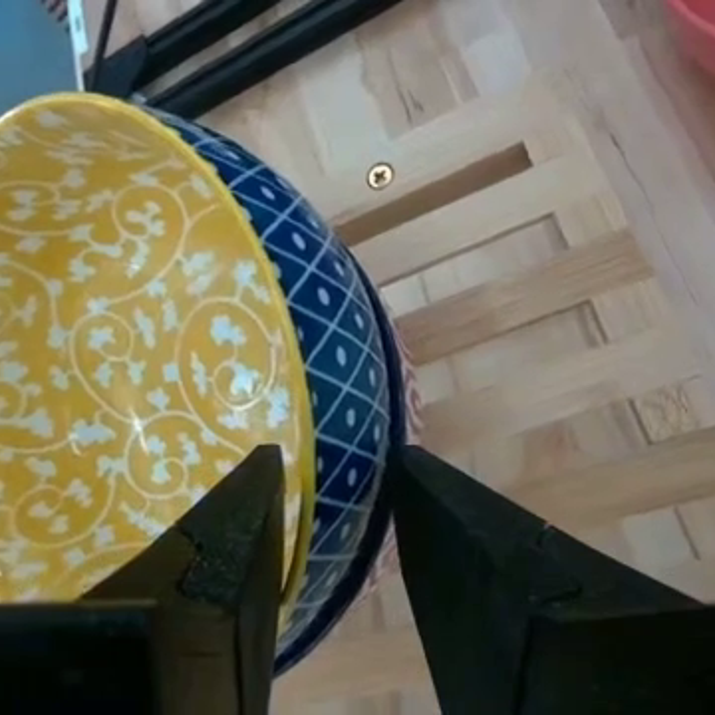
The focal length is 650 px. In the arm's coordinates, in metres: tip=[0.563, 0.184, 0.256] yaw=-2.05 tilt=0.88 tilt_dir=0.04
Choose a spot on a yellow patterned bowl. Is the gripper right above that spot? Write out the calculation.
Yellow patterned bowl: pixel (96, 358)
Going straight down, the gripper lands at: (340, 475)
Offset right in the image ≈ -0.086 m
Offset up in the image ≈ 0.047 m
Image right, in the arm's axes = (cos(yaw), sin(yaw)) = (cos(-2.05), sin(-2.05)) = (-0.461, -0.887)
Image up, in the arm's axes = (-sin(yaw), cos(yaw)) = (0.887, -0.461)
Move = offset right * image right + offset up * image up = -0.086 * (-0.461, -0.887) + 0.047 * (0.887, -0.461) = (0.081, 0.055) m
Target = tip + move = (0.563, 0.184) + (0.081, 0.055) = (0.644, 0.239) m
Length of the move = sqrt(0.081^2 + 0.055^2) = 0.098 m
Lined up (within 0.02 m)? 0.098 >= 0.02, so no
